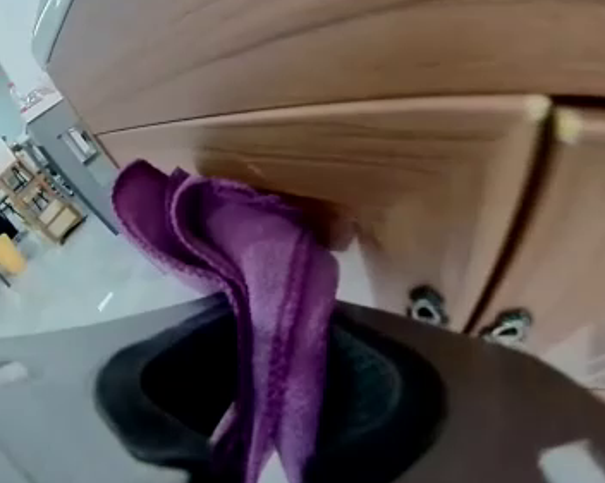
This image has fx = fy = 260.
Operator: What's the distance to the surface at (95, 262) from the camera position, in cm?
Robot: Its depth is about 126.9 centimetres.
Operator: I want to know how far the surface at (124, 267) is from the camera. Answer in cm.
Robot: That's 115.4 centimetres.
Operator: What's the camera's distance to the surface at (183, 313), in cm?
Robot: It's about 9.0 centimetres away.
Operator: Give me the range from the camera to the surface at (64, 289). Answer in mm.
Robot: I'd estimate 1204 millimetres.
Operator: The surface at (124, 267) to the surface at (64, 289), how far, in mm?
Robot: My estimate is 523 millimetres.
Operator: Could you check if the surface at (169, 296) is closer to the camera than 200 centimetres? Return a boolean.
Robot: True
